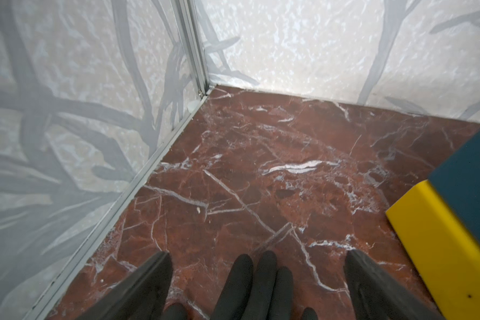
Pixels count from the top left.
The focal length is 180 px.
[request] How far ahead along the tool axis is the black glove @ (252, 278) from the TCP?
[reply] 5.2 centimeters.
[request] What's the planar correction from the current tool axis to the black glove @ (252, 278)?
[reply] Left by 0.5 centimeters, down by 10.1 centimeters.
